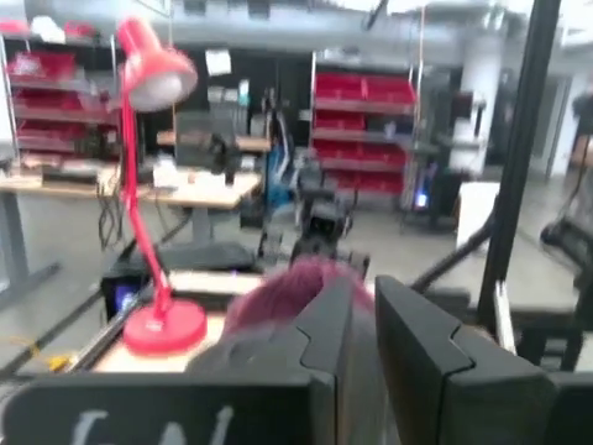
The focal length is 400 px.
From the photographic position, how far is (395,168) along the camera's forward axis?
4.12 metres

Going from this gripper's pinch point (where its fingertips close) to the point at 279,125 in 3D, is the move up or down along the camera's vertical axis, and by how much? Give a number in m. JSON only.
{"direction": "up", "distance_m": 0.978}

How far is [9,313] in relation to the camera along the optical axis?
7.961ft

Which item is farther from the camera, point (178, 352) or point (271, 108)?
point (271, 108)

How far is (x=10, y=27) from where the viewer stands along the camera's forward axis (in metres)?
4.16

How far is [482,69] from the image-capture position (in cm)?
405.3

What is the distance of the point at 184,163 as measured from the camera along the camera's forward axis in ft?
8.93

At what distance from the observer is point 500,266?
76.9 cm

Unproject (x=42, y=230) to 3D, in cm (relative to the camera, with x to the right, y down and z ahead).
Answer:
(-222.6, 7.3, 369.4)

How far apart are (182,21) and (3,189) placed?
285.7cm

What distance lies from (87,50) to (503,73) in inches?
168.04

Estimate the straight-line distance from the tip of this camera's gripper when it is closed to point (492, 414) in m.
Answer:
0.06

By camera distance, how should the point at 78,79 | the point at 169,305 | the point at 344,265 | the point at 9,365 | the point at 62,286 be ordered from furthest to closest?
the point at 78,79
the point at 62,286
the point at 9,365
the point at 169,305
the point at 344,265

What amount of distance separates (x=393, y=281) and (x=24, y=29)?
17.144 ft

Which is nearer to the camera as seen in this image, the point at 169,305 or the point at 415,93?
the point at 169,305

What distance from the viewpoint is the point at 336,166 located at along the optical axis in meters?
4.20

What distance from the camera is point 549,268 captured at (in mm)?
3217

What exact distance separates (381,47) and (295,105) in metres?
1.10

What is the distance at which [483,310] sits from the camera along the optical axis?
2.680 ft

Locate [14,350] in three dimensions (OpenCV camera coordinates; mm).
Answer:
(-1407, 642, 2102)

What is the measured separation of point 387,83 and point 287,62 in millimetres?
1035

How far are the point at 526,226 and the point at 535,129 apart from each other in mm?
3955

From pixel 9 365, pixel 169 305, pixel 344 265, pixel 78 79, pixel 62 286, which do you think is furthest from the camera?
pixel 78 79

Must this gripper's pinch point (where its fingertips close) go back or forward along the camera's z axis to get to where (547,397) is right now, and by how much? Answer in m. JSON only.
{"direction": "back", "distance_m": 0.073}

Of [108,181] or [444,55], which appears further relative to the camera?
[444,55]

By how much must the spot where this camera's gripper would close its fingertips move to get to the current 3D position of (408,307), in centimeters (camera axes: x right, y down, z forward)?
(0.4, -0.2, -2.6)

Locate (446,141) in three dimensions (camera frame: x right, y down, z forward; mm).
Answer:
(1482, -797, 3833)
